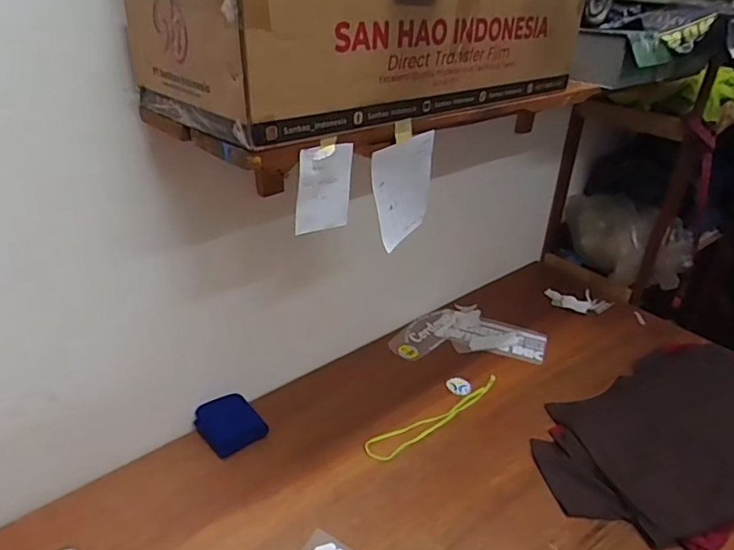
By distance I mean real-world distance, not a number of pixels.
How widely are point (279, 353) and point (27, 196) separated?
584 mm

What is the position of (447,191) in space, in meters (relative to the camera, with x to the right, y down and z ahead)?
(0.223, -0.230, 1.479)

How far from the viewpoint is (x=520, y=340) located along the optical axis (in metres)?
1.383

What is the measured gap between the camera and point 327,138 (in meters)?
0.620

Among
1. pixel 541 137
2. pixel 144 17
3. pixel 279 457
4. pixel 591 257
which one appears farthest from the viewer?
pixel 591 257

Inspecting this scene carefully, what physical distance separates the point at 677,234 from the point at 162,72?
1426 mm

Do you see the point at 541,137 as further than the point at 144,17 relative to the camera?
Yes

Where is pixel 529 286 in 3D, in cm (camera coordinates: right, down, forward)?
(48.3, 3.5, 159.6)

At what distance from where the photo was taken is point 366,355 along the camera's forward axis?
1305mm

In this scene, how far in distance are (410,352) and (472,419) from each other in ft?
0.807

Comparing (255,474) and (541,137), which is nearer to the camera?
(255,474)

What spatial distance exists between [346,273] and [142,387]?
52.4cm

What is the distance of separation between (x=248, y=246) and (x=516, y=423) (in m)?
0.686

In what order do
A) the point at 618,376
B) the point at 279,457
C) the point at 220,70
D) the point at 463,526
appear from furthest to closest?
the point at 618,376 → the point at 279,457 → the point at 463,526 → the point at 220,70

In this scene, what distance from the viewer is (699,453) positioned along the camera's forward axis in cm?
110.7

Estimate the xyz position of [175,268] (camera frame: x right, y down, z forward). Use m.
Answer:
(-0.383, -0.014, 1.073)

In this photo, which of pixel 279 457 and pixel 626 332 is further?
pixel 626 332

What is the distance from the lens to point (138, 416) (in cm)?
103.8

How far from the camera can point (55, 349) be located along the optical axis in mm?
938

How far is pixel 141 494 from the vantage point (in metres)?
0.969

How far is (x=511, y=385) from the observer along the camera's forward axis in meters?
1.252

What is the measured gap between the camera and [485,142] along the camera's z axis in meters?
1.425

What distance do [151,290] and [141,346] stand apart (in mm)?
110
